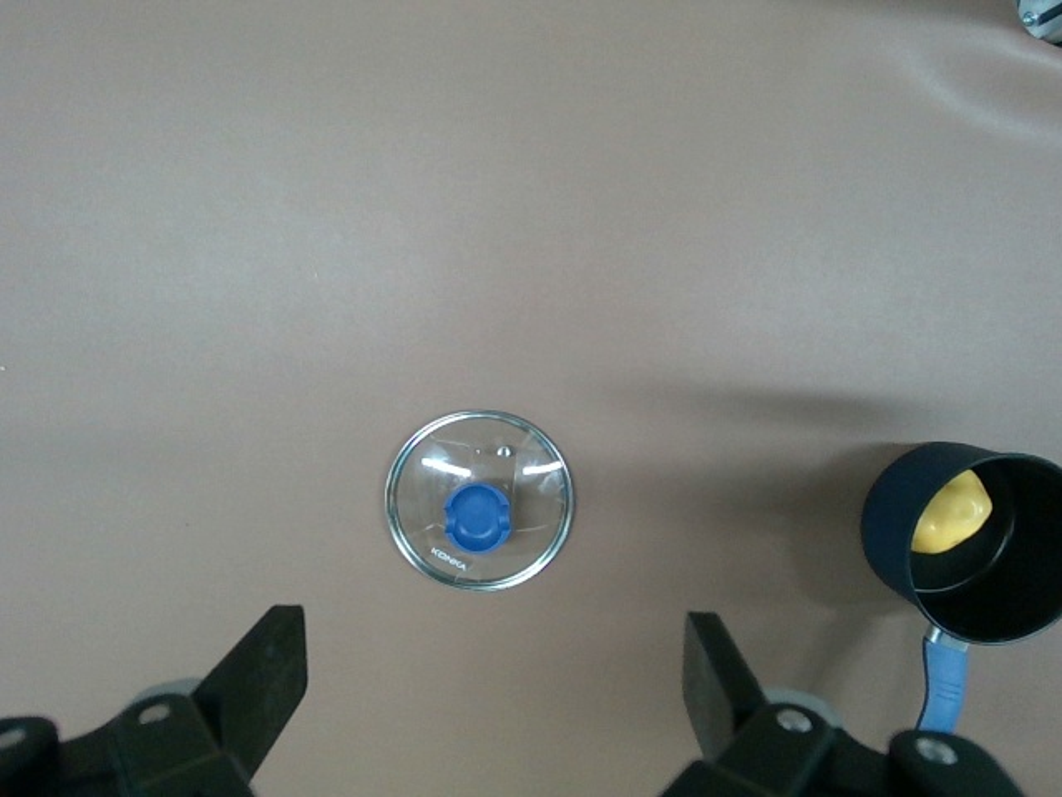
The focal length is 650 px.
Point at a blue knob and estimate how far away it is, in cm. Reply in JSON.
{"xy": [477, 507], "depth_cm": 53.6}
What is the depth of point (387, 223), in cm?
56.1
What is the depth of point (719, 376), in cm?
59.4
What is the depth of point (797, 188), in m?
0.576
